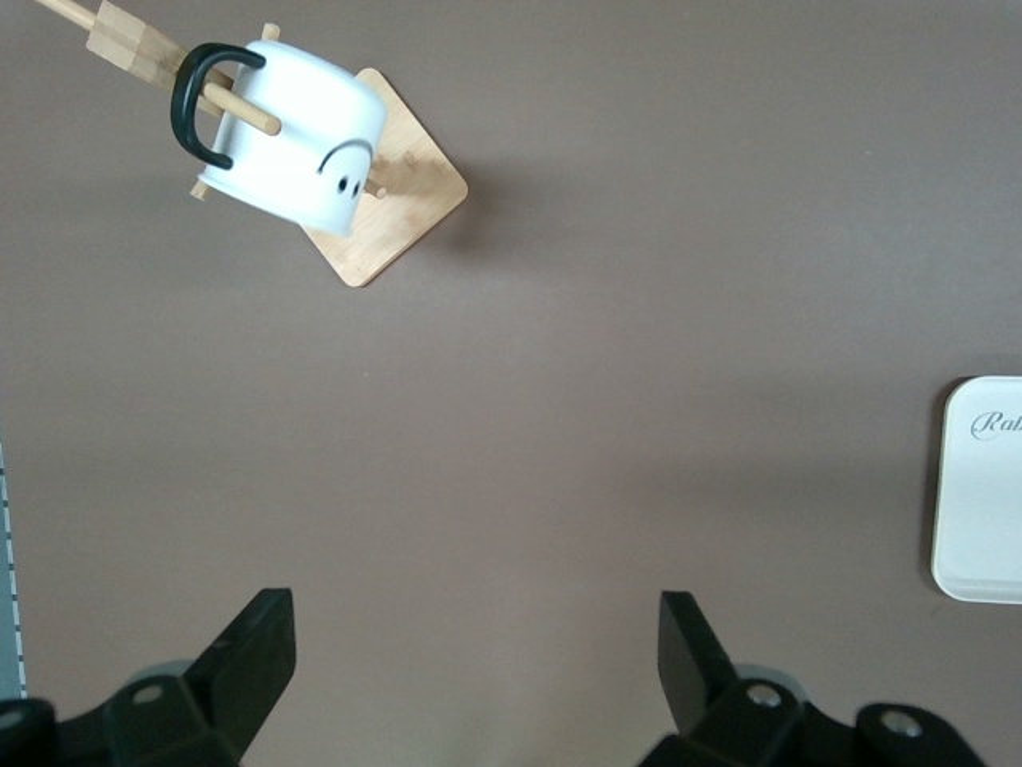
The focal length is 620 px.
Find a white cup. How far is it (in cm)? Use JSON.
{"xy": [304, 174], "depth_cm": 34.2}
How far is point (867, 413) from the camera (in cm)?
59.8
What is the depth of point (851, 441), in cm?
60.3
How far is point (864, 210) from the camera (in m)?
0.576
